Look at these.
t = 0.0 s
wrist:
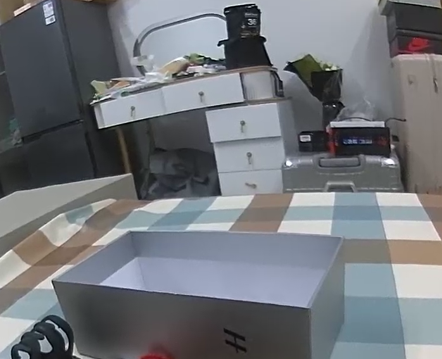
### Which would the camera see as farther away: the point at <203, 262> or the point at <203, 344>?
point at <203, 262>

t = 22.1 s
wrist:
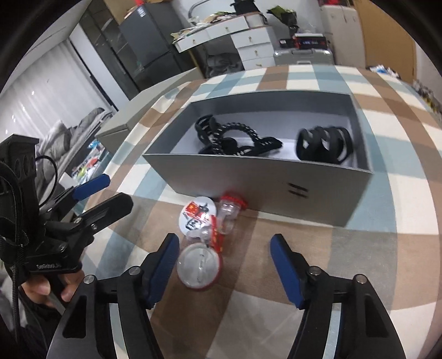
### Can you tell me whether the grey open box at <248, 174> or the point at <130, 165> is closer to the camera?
grey open box at <248, 174>

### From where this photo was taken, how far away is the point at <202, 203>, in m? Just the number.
0.16

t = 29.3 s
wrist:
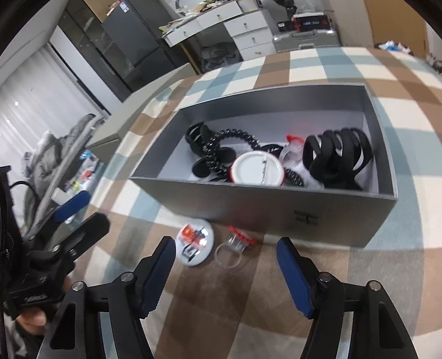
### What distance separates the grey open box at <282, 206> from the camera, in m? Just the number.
0.09

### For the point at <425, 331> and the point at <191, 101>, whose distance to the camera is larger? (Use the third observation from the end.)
point at <191, 101>

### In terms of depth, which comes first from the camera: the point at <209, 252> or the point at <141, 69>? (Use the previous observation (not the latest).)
point at <209, 252>

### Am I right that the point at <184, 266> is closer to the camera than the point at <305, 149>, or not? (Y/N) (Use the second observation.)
N.

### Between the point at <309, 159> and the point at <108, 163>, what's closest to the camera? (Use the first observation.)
point at <309, 159>

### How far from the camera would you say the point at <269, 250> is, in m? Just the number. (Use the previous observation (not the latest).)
0.12

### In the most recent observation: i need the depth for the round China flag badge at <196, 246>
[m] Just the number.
0.14

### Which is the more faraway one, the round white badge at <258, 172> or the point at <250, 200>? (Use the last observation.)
round white badge at <258, 172>

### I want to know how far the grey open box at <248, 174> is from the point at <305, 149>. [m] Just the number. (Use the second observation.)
0.05

